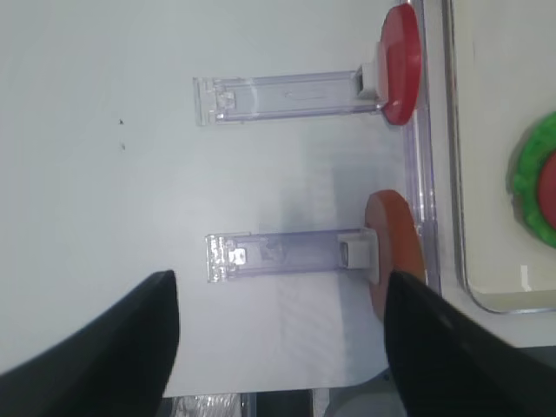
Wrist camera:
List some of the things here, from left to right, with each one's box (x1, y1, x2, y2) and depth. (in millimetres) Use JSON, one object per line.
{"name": "white tray", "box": [0, 0, 438, 395], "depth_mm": 347}
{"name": "clear plastic rail", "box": [194, 70, 384, 126], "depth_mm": 347}
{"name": "clear plastic rail", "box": [206, 229, 378, 282], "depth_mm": 347}
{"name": "red disc", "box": [365, 190, 426, 320], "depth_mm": 265}
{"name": "red disc", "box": [381, 3, 421, 125], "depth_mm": 275}
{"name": "white tray", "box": [448, 0, 556, 313], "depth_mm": 345}
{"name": "green ring", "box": [513, 113, 556, 248], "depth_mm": 326}

